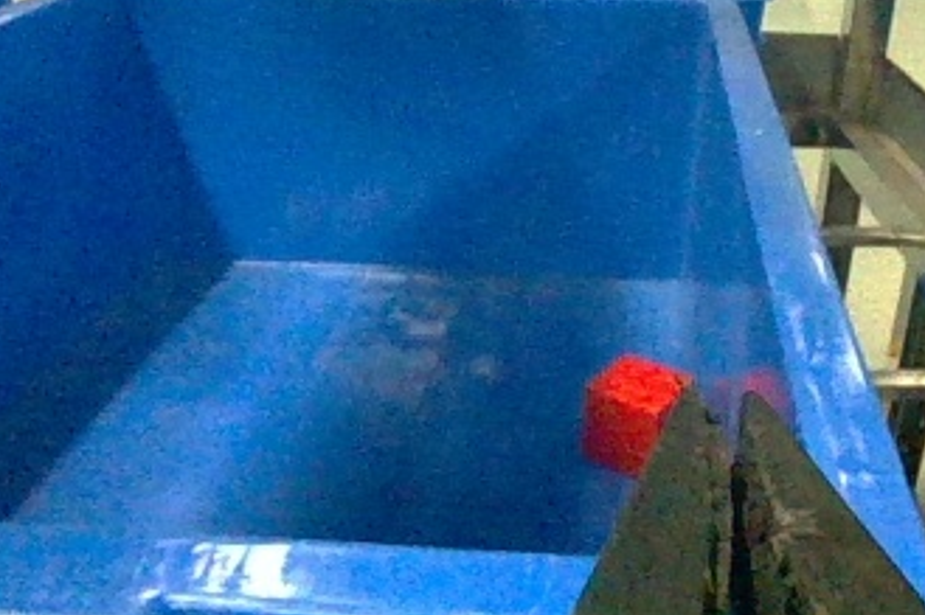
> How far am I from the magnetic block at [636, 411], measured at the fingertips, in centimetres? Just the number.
38.1
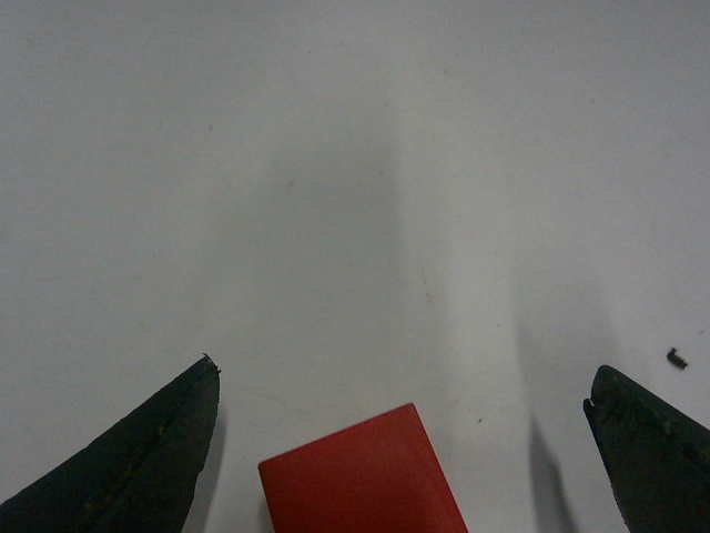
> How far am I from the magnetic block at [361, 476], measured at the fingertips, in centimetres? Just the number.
2.4
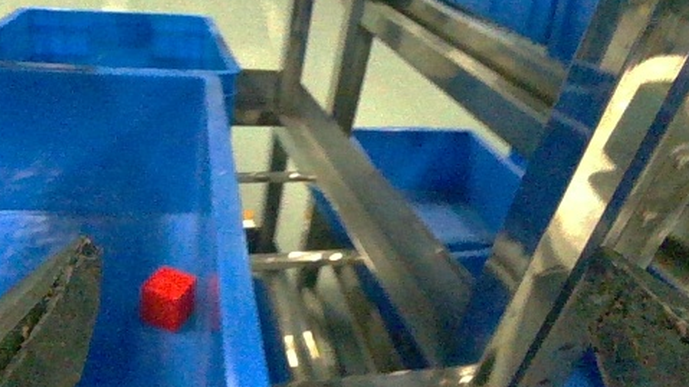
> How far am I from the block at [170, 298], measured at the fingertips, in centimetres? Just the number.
40.4
